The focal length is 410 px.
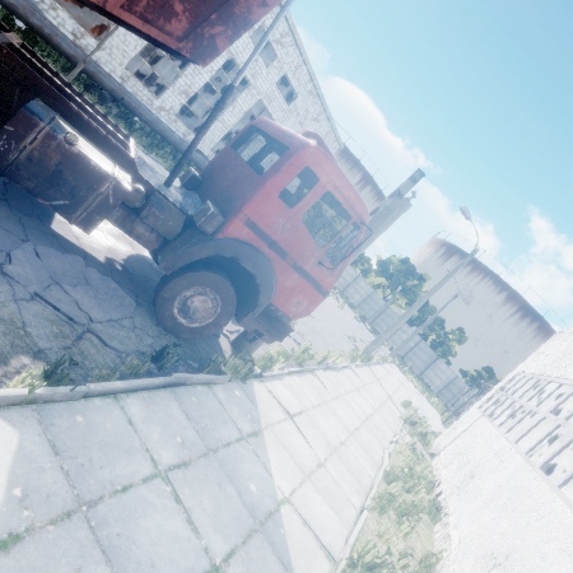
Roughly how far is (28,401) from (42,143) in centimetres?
283

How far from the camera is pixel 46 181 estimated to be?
4.76m

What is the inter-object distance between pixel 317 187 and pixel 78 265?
3655mm

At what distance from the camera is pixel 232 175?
22.4ft

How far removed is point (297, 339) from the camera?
13690mm

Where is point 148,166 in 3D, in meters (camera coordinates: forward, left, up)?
(6.84, 2.32, 2.04)

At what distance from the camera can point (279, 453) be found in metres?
6.59

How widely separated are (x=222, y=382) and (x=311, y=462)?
2189mm

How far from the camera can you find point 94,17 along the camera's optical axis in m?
21.5

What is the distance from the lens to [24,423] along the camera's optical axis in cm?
346

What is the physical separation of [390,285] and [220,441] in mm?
54240

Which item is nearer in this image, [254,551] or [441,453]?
[254,551]

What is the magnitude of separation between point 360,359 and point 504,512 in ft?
45.5

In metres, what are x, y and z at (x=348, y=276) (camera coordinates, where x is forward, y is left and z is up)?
(55.87, -8.55, 1.42)

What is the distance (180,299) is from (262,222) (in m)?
1.77

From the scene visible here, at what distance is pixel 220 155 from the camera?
7850 mm

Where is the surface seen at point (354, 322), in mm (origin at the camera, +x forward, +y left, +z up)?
(38351, -6439, -3333)

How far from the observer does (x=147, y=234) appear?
6.01 m

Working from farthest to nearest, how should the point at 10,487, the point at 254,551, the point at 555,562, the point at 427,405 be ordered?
the point at 427,405
the point at 555,562
the point at 254,551
the point at 10,487

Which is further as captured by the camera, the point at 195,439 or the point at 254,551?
the point at 195,439

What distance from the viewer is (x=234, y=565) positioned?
13.5ft

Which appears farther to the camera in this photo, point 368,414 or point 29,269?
point 368,414

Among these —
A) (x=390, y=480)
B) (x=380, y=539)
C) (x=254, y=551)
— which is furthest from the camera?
(x=390, y=480)
